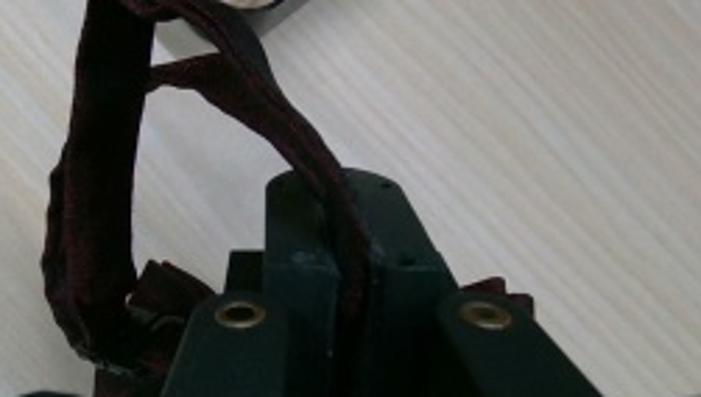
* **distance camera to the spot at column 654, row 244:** 29 cm
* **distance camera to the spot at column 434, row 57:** 27 cm
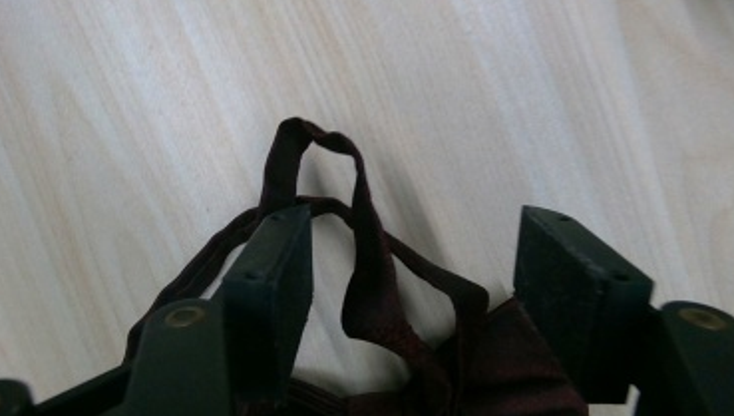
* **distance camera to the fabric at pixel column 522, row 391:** 12 cm
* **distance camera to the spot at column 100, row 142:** 14 cm
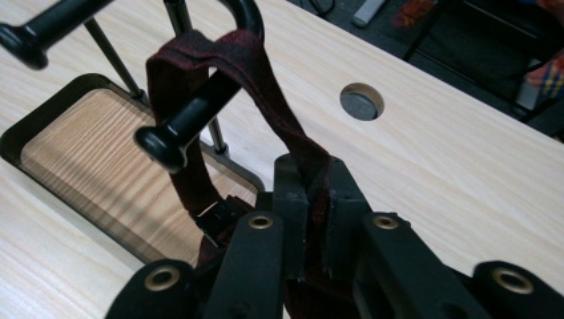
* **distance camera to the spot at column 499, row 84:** 114 cm
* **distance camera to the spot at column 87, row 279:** 22 cm
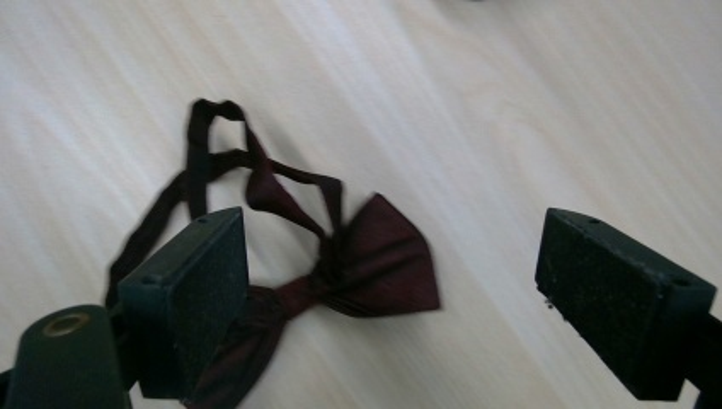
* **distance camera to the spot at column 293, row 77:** 18 cm
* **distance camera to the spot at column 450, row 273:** 18 cm
